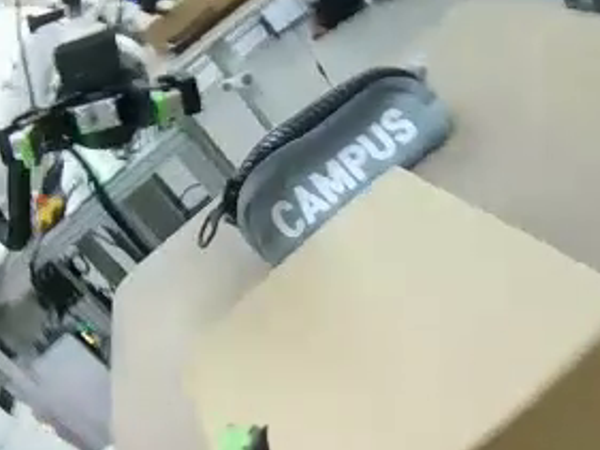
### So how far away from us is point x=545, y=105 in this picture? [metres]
Somewhere near 0.610 m.

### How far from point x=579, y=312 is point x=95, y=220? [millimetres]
roughly 2097 mm

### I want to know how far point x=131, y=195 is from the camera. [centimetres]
239.6 cm.

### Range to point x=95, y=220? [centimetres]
It's about 225.1 cm away.

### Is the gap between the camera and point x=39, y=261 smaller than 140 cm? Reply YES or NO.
NO.

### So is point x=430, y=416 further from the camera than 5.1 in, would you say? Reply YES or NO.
YES.

